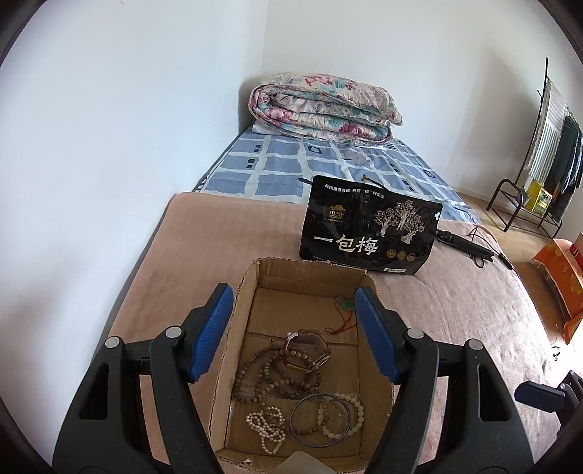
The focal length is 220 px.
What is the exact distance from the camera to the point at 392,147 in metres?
1.168

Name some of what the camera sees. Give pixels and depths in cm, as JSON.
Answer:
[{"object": "jewelry", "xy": [292, 379], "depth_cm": 22.4}, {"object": "cardboard box", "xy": [310, 270], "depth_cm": 31.1}]

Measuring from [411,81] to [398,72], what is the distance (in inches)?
4.73

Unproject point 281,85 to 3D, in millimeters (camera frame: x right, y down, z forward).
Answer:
(-45, -619, 827)

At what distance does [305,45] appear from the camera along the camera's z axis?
3.476 ft

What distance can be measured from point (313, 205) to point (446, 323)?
316 millimetres

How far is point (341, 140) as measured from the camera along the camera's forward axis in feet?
3.351

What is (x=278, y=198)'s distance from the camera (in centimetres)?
55.6

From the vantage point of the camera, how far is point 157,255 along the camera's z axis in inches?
13.62

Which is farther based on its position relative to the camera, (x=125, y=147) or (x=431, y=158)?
(x=431, y=158)

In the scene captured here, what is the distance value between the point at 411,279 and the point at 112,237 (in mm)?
525

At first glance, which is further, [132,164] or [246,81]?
[246,81]

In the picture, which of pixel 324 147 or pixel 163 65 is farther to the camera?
pixel 324 147

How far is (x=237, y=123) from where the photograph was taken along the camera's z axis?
0.907 meters

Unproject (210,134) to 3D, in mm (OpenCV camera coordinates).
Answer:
(-258, -301, 635)

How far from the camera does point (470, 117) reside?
4.007 feet

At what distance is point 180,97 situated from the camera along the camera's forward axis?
0.389 m

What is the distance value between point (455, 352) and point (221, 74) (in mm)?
821
